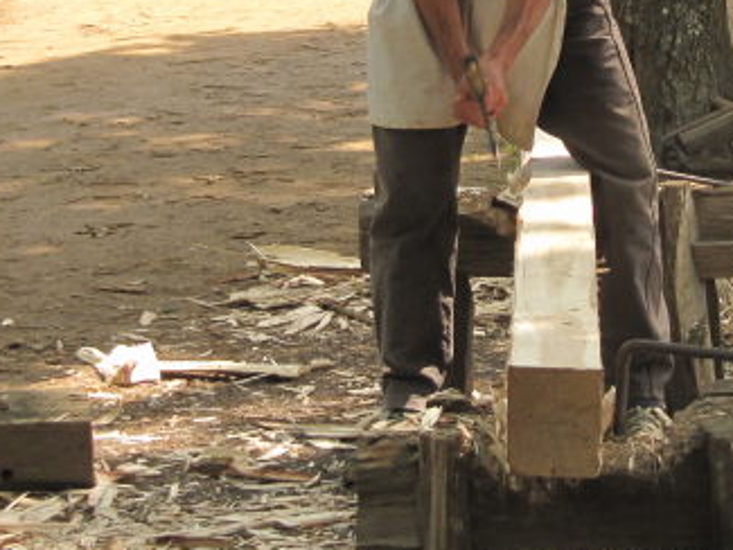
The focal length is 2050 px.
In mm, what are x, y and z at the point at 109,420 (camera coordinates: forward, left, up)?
(5684, 695, -394)

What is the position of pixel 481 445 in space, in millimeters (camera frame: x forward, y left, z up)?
(3434, -192, -284)

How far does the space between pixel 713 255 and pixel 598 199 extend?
1.72ft

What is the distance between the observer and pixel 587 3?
14.8 feet

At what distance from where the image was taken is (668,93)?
26.3 feet

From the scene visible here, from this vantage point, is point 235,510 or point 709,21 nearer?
point 235,510

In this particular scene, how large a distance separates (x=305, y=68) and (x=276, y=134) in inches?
64.0

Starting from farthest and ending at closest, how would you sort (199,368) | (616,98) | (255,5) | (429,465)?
(255,5)
(199,368)
(616,98)
(429,465)

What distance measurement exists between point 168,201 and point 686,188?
12.2 feet

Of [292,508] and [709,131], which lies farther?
[709,131]

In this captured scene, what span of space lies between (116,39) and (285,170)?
12.6ft

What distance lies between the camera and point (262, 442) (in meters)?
5.37

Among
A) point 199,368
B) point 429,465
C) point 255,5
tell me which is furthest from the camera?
point 255,5

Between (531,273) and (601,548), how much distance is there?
1.76ft

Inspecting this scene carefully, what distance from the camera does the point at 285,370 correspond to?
6.03m

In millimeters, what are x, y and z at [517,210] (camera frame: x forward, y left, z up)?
(4689, -346, 147)

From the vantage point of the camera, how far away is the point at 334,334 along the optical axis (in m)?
6.40

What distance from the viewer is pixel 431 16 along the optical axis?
4.46 m

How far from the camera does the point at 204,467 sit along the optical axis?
16.9 ft

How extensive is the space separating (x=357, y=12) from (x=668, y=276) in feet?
27.6

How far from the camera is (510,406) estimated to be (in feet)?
10.4

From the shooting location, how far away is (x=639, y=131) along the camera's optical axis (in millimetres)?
4489
